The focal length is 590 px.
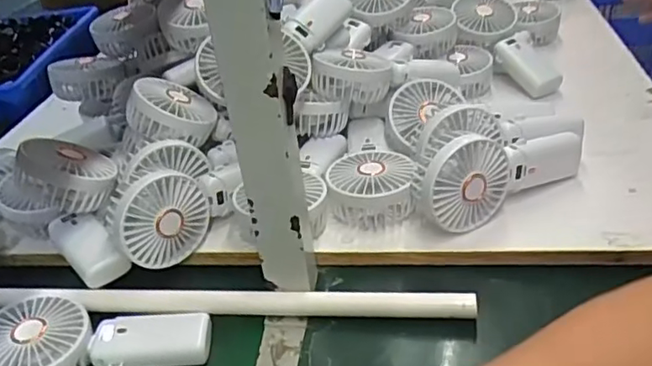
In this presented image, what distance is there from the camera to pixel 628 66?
76.5 centimetres

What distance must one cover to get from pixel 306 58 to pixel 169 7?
0.533 feet

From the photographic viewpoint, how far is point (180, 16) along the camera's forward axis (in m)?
0.625

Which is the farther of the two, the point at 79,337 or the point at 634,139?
the point at 634,139

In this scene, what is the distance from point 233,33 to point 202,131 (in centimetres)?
23.3

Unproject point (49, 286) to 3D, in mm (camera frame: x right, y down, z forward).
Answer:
(-249, 94, 534)

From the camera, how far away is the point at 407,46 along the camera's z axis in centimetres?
72.7

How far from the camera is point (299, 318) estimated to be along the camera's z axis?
497mm

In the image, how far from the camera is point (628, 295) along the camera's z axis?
1.284ft

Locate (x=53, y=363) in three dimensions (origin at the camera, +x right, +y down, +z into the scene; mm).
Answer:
(-210, 139, 455)

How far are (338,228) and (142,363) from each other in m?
0.208

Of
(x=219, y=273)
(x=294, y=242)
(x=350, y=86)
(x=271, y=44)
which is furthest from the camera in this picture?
(x=350, y=86)

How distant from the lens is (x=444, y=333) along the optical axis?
1.579 feet

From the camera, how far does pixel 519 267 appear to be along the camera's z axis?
52.1 cm

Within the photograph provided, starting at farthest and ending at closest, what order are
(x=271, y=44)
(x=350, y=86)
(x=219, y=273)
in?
(x=350, y=86) → (x=219, y=273) → (x=271, y=44)

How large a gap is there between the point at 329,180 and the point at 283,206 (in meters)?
0.106

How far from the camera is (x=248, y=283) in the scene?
1.660 ft

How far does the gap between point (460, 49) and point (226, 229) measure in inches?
15.81

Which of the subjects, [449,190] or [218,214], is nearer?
[449,190]

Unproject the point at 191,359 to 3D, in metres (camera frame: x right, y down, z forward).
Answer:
(-0.108, 0.142, 0.474)

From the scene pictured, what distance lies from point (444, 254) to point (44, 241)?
0.385 m

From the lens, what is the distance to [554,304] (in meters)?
0.514

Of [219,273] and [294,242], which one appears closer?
[294,242]
